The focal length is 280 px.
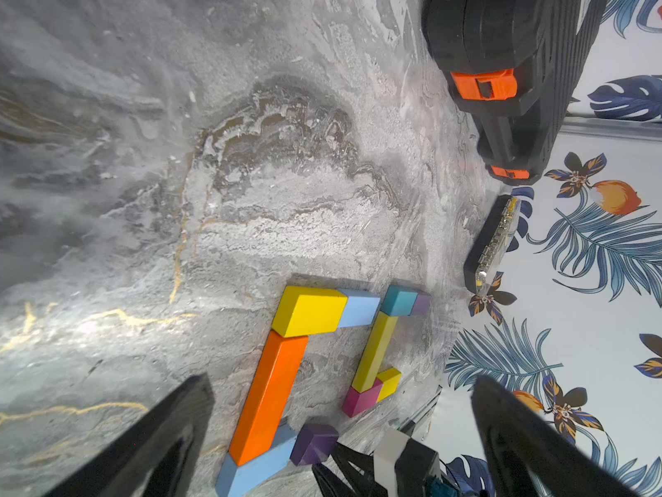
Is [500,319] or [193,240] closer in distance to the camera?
[193,240]

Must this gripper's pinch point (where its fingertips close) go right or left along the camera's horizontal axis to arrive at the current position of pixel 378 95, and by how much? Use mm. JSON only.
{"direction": "right", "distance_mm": 32}

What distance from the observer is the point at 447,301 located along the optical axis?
53.8 cm

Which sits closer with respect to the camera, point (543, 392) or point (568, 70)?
point (568, 70)

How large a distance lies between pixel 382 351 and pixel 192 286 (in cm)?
24.5

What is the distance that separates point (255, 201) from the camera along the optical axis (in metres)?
0.156

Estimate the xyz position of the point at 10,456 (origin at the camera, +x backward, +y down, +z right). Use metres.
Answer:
(-0.117, 0.076, -0.125)

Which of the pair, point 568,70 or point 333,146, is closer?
point 333,146

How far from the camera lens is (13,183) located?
9.1 cm

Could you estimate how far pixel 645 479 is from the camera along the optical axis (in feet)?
1.766

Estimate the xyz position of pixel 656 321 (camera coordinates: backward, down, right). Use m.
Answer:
(-0.551, 0.140, 0.671)

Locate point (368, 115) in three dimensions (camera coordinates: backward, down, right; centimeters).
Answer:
(-20.0, -9.2, 2.8)

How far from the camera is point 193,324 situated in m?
0.155

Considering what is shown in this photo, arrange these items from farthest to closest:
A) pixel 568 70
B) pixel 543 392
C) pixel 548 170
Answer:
1. pixel 548 170
2. pixel 543 392
3. pixel 568 70

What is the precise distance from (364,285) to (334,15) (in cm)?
20.5

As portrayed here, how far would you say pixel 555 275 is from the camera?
2.189ft

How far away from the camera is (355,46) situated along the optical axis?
171mm

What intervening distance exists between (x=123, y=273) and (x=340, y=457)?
0.297 meters

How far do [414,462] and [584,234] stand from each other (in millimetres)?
697

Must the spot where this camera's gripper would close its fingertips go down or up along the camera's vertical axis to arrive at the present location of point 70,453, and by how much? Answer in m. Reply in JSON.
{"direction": "down", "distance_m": 0.039}

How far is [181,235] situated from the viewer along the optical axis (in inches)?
5.27

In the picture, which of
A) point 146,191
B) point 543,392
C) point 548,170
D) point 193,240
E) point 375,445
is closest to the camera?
point 146,191

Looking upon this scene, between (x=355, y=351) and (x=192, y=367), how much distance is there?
186mm

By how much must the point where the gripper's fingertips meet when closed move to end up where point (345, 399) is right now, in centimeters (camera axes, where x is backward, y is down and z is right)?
(-23.3, 11.7, 1.3)

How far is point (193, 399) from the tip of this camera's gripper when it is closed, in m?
0.047

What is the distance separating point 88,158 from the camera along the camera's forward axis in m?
0.101

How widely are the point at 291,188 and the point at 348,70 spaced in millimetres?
80
